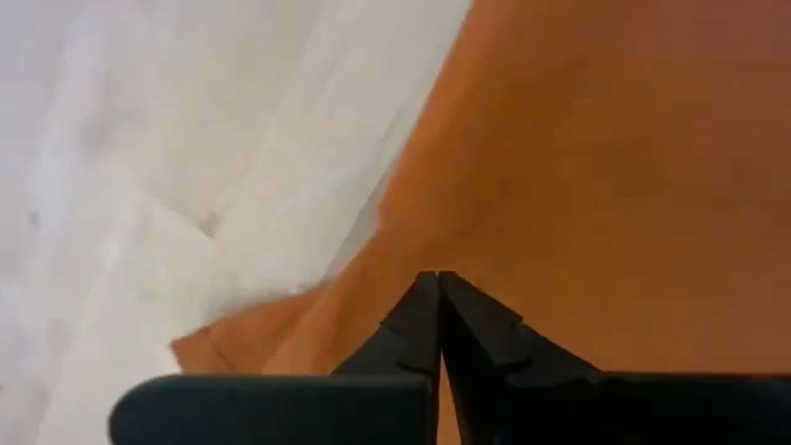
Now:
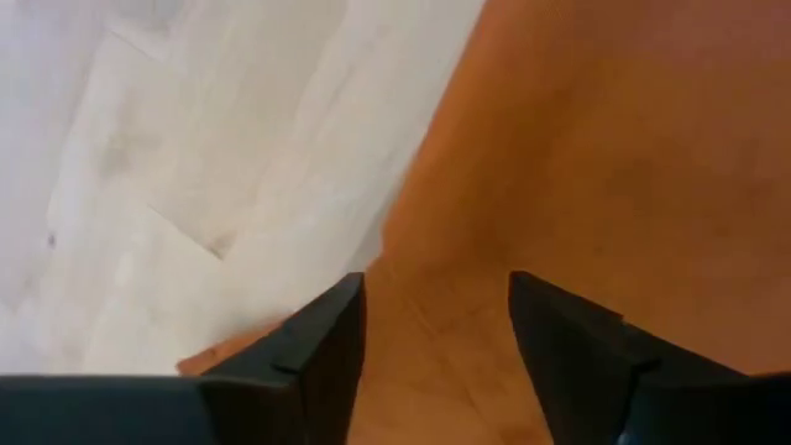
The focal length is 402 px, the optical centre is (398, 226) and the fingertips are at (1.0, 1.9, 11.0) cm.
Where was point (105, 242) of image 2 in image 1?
[91, 223]
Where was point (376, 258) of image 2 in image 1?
[373, 236]
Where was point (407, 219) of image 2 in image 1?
[400, 199]
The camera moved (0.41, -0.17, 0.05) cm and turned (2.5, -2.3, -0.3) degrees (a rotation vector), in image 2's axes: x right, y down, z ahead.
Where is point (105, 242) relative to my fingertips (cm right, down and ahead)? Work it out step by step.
Match in image 1: (91, 223)
Lens distortion: small, but the parallax is too slight for a reliable depth
Depth ≈ 18.4 cm
Right of the camera ≈ -13.6 cm
Down from the camera ≈ 0.8 cm
Offset = (right, down, depth) − fingertips = (-13.6, 0.8, 18.4) − (1.0, 1.9, 11.0) = (-14.6, -1.1, 7.4) cm
Between the fingers? no
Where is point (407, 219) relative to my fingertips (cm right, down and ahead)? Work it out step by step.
Match in image 1: (400, 199)
Lens distortion: small
Corrected for the turn = (400, 199) rotated by (-2.5, 2.3, 0.3) degrees = (416, 217)
Disparity in x = 416 − 407 = 9 px, too small to triangulate
Depth ≈ 13.7 cm
Right of the camera = (x − centre x) × depth / focal length = (407 − 398) × 13.7 / 402 = 0.3 cm
Down from the camera = (y − centre y) × depth / focal length = (219 − 226) × 13.7 / 402 = -0.2 cm
Offset = (right, down, depth) − fingertips = (0.3, -0.2, 13.7) − (1.0, 1.9, 11.0) = (-0.7, -2.1, 2.7) cm
Between the fingers? no
